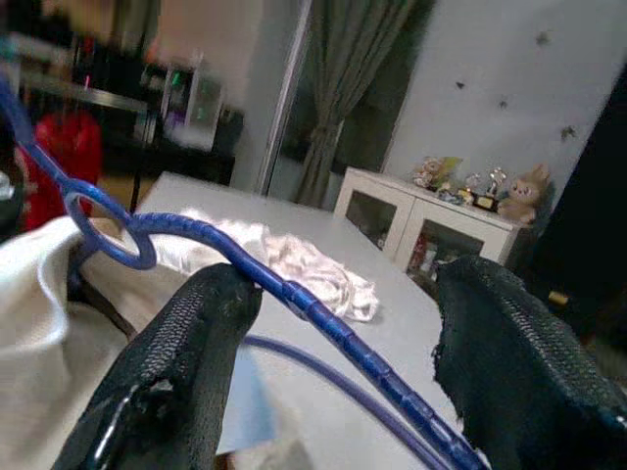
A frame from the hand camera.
What distance separates pixel <212, 308> from the camera? Measure in inches. Roughly is fine. Reply in plain English.
Pixel <212, 308> sits 3 inches from the camera.
I need to know: is pixel <391, 266> over 79 inches from the camera? Answer yes or no.
No
Need depth of pixel <403, 406> from the camera. Measure in inches. Roughly is fine. Reply in plain English.
The distance from the camera to pixel <403, 406> comes out to 3 inches.
Give an estimate of the distance between pixel <403, 406> and pixel <183, 297>. Measure in inches. Roughly is fine. Reply in plain English.
Measured in 3D, the distance from pixel <403, 406> to pixel <183, 297> is 2 inches.
What is the true 3D distance from pixel <391, 266> to pixel <407, 409>? Measure in inches. Roughly is fine. Reply in plain English.
A string stretched from pixel <391, 266> to pixel <407, 409> would measure 40 inches.
Is pixel <141, 378> nearer to the point the photo was taken from than pixel <428, 426>? Answer yes or no.
Yes
I want to know how far pixel <407, 409> is from the camera. Measure in inches. Roughly is fine. Reply in plain English.
From the lens, pixel <407, 409> is about 3 inches away.
Checking: how far is pixel <183, 297> from my camera right now? Measure in inches. Roughly is fine. Reply in plain English.
From where the picture was taken, pixel <183, 297> is about 3 inches away.
